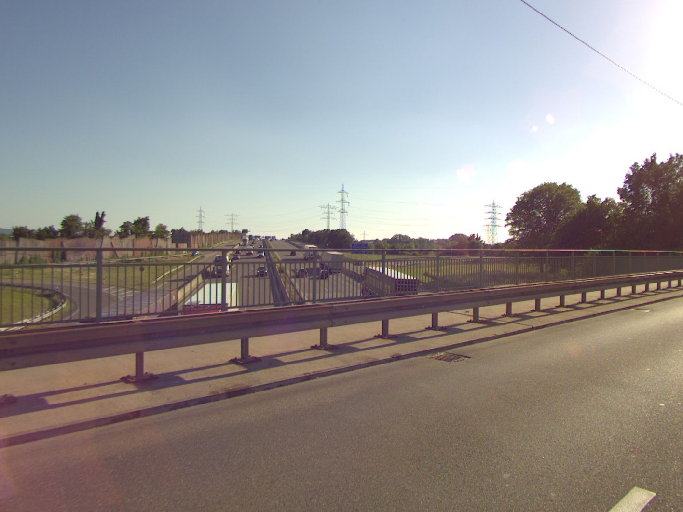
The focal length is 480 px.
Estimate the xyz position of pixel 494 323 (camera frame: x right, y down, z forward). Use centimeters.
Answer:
(301, 126, 938)

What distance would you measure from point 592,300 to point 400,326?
7.30 meters

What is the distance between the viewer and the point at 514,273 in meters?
17.2

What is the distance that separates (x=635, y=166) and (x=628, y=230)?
8.49 metres

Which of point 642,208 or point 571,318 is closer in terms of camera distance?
point 571,318

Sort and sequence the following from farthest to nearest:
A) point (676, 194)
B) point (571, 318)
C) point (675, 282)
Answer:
point (676, 194) → point (675, 282) → point (571, 318)

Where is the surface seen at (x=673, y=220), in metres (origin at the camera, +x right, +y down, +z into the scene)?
(29.96, -3.09, 43.36)

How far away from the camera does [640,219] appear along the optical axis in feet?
148

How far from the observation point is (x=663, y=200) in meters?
47.0

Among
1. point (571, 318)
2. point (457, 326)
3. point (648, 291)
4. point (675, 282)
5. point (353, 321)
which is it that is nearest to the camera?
point (353, 321)

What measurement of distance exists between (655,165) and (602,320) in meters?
46.3

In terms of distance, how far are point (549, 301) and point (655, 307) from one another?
2.73 metres

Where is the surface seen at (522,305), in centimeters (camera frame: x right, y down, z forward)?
(455, 118, 1199)

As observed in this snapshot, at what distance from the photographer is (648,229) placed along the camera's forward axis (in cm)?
4389

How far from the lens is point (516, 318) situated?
10026mm

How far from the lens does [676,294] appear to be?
50.9 ft

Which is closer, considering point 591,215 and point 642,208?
point 642,208

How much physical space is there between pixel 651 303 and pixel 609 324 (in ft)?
17.3

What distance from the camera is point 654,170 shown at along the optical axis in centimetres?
4790

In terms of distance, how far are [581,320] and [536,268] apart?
8.05 m

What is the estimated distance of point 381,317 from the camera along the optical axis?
7.37 metres

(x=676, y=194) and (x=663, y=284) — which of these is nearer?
(x=663, y=284)

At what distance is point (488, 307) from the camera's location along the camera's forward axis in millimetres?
11457
